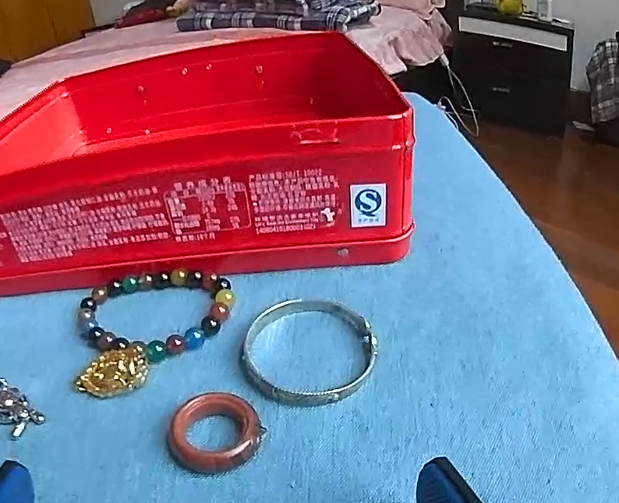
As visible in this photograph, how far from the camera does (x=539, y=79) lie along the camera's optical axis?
166.5cm

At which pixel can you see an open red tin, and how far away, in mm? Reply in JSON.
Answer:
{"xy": [178, 217], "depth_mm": 193}

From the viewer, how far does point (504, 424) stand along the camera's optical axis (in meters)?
0.139

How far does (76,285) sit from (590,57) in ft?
7.638

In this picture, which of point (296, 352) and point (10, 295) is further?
point (10, 295)

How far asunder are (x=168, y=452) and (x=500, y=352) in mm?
123

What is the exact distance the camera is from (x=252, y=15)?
1.308 m

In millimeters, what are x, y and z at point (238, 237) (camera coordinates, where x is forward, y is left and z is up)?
(201, 29, 6)

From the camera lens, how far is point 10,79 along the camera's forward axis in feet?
4.254

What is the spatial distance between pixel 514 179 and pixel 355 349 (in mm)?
1451

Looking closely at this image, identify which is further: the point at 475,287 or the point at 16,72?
the point at 16,72

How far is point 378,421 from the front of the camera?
0.144 metres

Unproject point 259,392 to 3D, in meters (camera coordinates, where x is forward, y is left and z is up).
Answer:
(0.156, 0.016, -0.047)

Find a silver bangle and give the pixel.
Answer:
(307, 361)

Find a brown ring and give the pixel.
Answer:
(217, 431)

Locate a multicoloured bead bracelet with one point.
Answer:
(163, 302)

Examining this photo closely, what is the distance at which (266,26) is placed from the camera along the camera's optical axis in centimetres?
130.7

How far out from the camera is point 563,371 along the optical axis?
0.155 meters

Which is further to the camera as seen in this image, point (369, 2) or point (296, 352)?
point (369, 2)

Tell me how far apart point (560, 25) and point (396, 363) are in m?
1.932

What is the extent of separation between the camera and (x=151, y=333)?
0.183m
